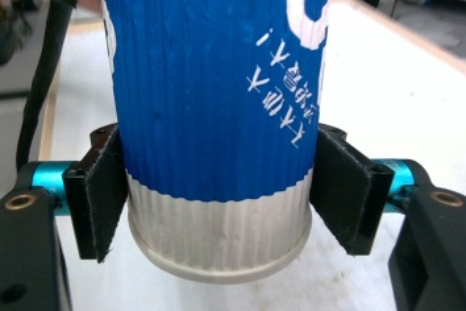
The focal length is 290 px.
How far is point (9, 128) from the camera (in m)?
1.224
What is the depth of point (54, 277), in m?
0.051
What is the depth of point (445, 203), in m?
0.070
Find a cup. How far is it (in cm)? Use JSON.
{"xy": [216, 99], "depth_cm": 7.0}
